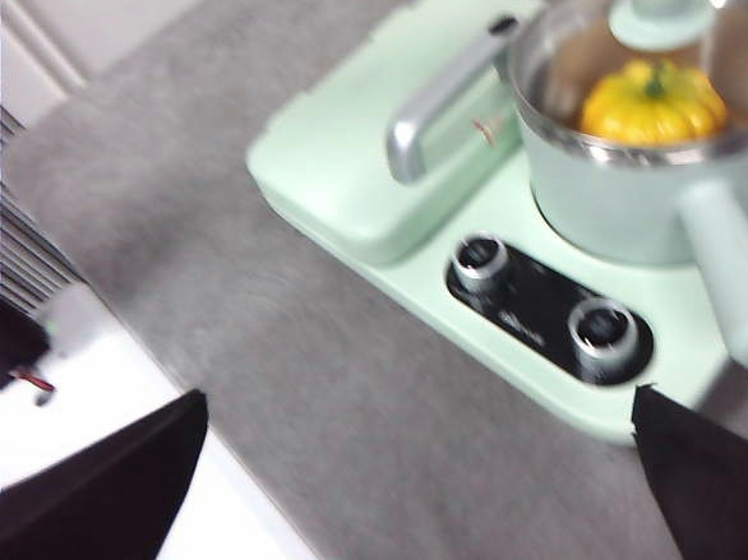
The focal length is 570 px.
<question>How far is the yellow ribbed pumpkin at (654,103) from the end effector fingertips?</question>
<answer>~0.279 m</answer>
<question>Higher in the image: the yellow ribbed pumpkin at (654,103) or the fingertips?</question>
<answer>the yellow ribbed pumpkin at (654,103)</answer>
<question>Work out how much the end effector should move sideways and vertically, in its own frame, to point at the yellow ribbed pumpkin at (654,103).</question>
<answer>right: 0.135 m, up: 0.040 m</answer>
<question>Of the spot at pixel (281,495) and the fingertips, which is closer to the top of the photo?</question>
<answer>the fingertips</answer>
